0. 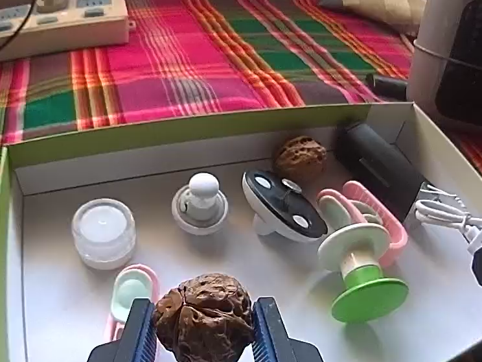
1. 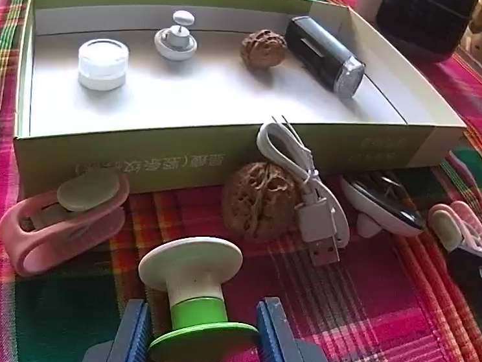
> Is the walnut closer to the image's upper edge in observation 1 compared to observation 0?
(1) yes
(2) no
1
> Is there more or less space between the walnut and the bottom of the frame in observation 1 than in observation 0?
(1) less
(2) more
2
